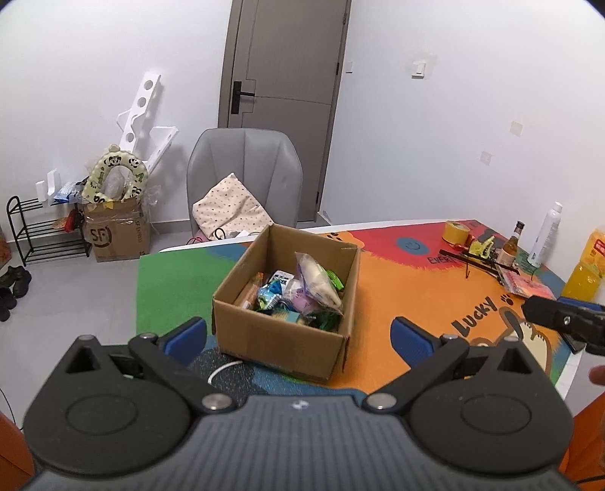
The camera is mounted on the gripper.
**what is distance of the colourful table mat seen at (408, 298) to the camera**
about 20.0 in

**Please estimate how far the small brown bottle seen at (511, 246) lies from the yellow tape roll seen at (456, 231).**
about 6.9 in

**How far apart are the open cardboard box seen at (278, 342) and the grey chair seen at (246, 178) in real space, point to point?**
about 37.9 in

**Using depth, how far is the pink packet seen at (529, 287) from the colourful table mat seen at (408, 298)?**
about 15.7 in

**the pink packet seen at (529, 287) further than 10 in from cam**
yes

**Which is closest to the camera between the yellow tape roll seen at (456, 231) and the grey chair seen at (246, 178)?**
the yellow tape roll

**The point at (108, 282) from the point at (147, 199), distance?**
about 22.5 in

